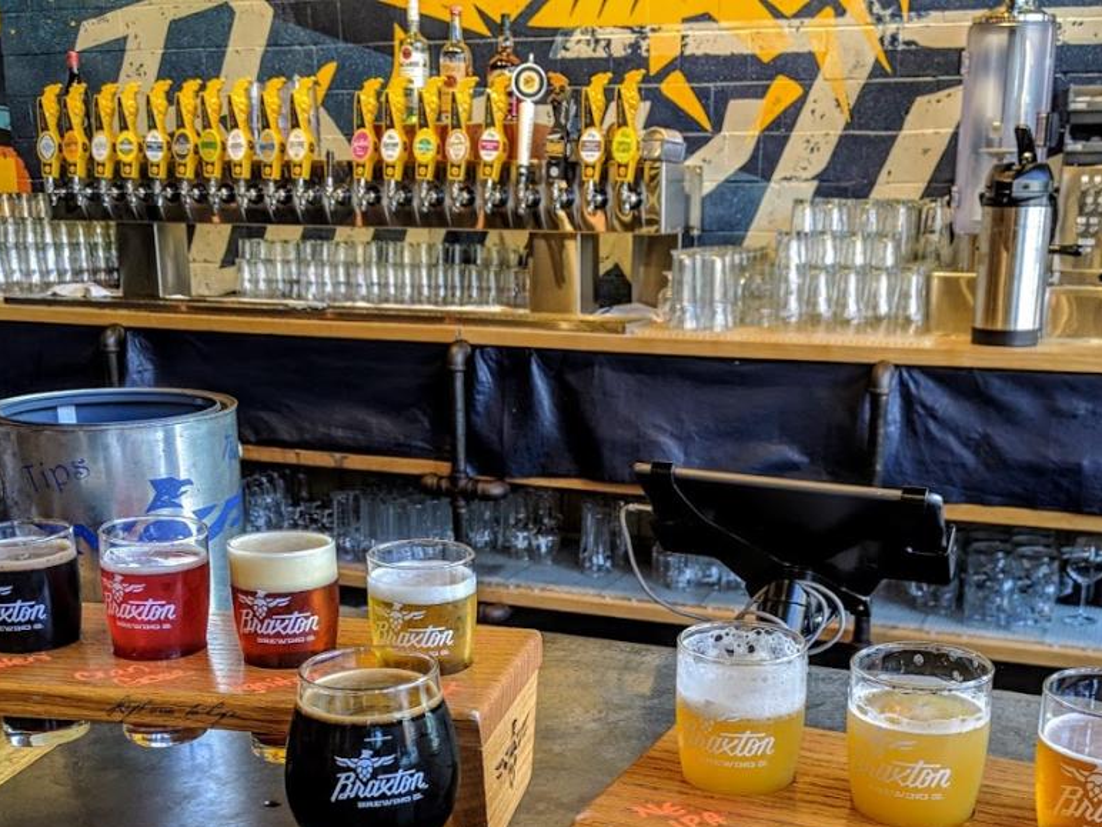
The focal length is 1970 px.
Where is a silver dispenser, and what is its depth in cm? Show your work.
Pixel: (1014, 250)
Opposite edges: (1004, 347), (1024, 126)
Apparent size = √((1024 − 1004)² + (347 − 126)²) = 222 px
Physical size ≈ 33.2 cm
Depth = focal length × physical size ÷ apparent size = 1970 × 33.2 ÷ 222 = 294.6 cm
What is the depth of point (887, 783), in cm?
109.7
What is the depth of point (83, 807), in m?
1.32
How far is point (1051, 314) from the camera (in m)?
3.13
